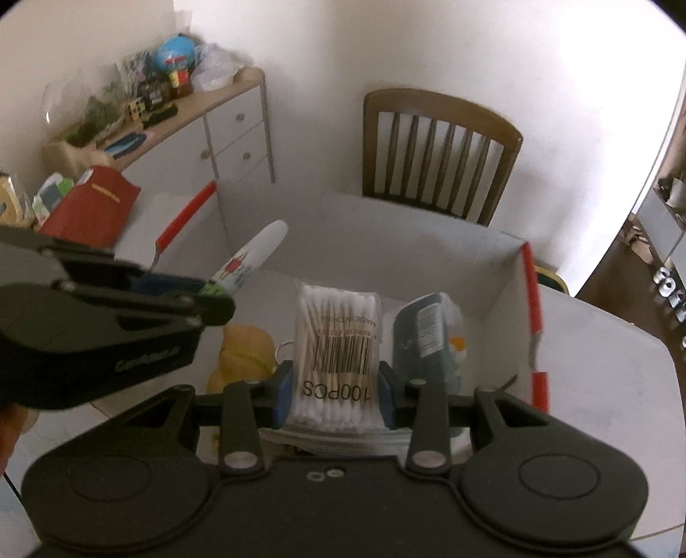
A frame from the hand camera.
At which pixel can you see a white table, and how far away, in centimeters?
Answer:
(600,377), 24.9 cm
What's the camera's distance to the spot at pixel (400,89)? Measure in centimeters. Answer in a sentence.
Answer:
The spot at pixel (400,89) appears at a camera distance of 73.1 cm.
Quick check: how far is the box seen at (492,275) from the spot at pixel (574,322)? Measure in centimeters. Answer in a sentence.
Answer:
In the real scene, the box seen at (492,275) and the spot at pixel (574,322) are separated by 15.7 cm, point to point.
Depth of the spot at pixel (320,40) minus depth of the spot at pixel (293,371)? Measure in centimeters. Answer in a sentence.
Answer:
Relative to the spot at pixel (293,371), the spot at pixel (320,40) is further back by 56.7 cm.
